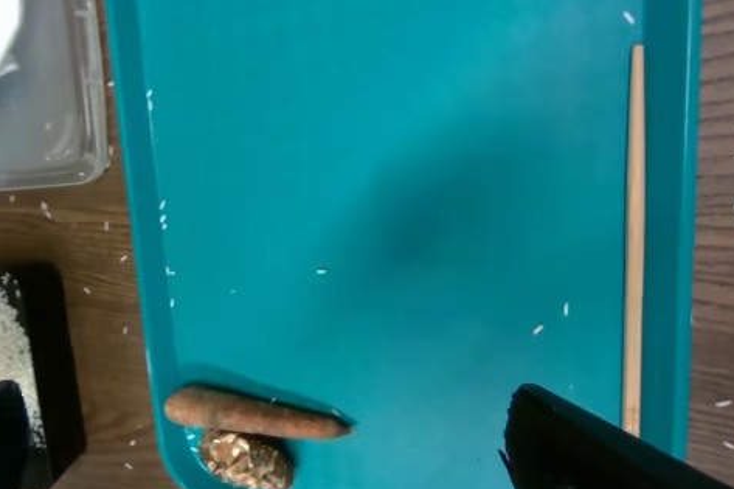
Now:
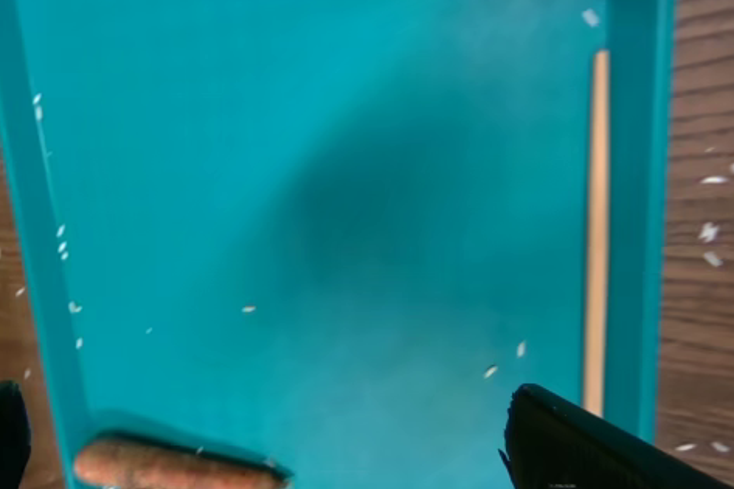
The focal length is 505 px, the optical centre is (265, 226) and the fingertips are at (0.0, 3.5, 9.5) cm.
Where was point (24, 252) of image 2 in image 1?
[132, 223]
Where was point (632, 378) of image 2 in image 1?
[667, 334]
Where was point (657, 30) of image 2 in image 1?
[687, 26]
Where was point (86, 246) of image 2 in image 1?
[183, 219]
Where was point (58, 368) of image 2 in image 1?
[154, 324]
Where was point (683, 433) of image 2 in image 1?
[720, 390]
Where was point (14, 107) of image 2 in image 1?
[132, 102]
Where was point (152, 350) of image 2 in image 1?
[236, 311]
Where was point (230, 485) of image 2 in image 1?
[300, 428]
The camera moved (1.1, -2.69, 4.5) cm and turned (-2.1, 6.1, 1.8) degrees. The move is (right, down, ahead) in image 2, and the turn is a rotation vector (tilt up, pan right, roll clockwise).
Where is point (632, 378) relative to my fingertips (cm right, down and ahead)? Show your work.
Same point in image 1: (667, 334)
Lens distortion: small
Without the rotation = (667, 334) rotated by (2.1, -6.1, -1.8) degrees = (586, 297)
Disparity in y = 297 - 378 = -81 px
Pixels from centre = 297 - 226 = 71 px
Depth = (focal length * move down - pixels from centre * move ahead) / disparity = (505 * (-2.69) - 71 * 4.5) / (-81) = (-1358.45 - 319.5) / (-81) = -1677.95 / (-81) = 20.7 cm
Right of the camera ≈ 15.2 cm
Down from the camera ≈ 6.3 cm
From the fingertips = (right, down, depth) - fingertips = (15.2, 6.3, 20.7) - (0.0, 3.5, 9.5) = (15.2, 2.8, 11.2) cm
Would the fingertips close on that exact spot? no
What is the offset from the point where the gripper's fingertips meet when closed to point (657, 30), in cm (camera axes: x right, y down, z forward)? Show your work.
Same point in image 1: (687, 26)
Lens distortion: small
Without the rotation = (687, 26) rotated by (2.1, -6.1, -1.8) degrees = (602, 9)
Disparity in x = 602 - 657 = -55 px
Pixels from centre = 602 - 265 = 337 px
Depth = (focal length * move right - pixels from centre * move ahead) / disparity = (505 * 1.1 - 337 * 4.5) / (-55) = (555.5 - 1516.5) / (-55) = -961 / (-55) = 17.5 cm
Right of the camera ≈ 13.7 cm
Down from the camera ≈ -6.9 cm
From the fingertips = (right, down, depth) - fingertips = (13.7, -6.9, 17.5) - (0.0, 3.5, 9.5) = (13.7, -10.4, 8.0) cm
Would the fingertips close on that exact spot? no
